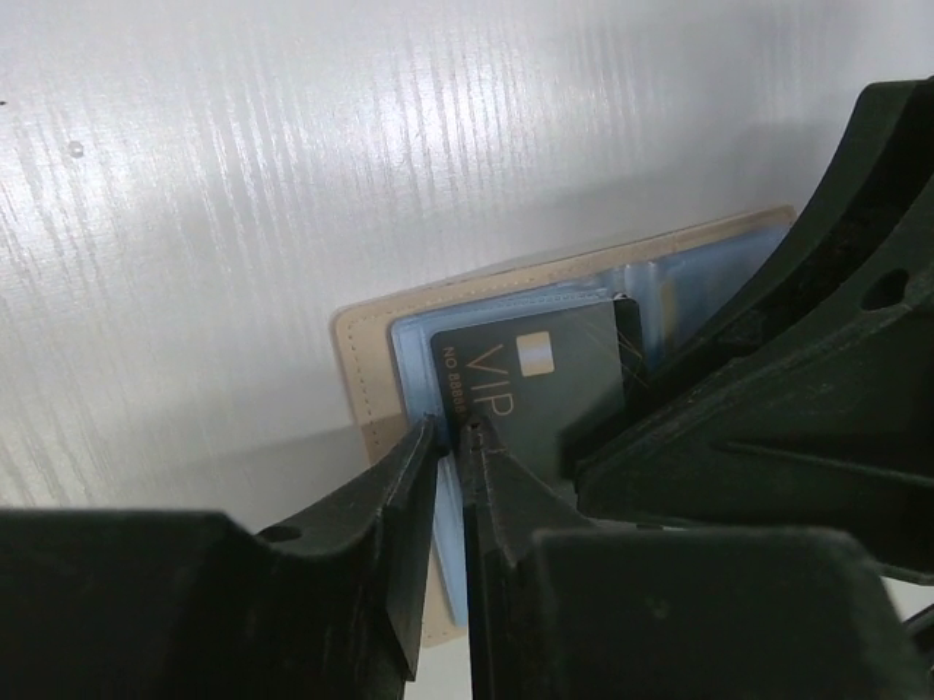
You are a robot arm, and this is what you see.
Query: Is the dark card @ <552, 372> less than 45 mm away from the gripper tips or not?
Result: yes
